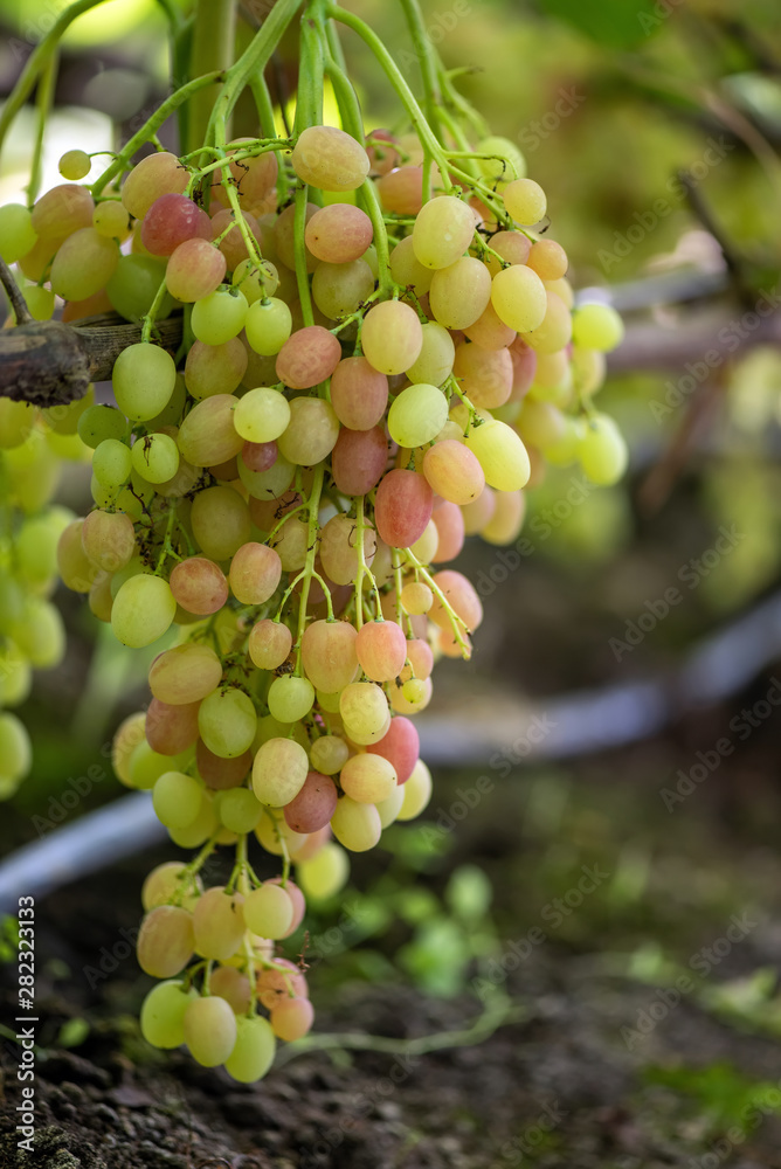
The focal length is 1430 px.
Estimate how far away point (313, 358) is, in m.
0.408
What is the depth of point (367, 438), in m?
0.422
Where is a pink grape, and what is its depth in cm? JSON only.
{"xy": [402, 507], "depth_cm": 41.5}
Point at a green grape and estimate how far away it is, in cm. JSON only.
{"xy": [143, 380], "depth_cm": 41.2}
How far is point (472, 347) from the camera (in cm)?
44.1
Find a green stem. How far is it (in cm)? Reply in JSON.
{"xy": [367, 186], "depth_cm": 42.6}
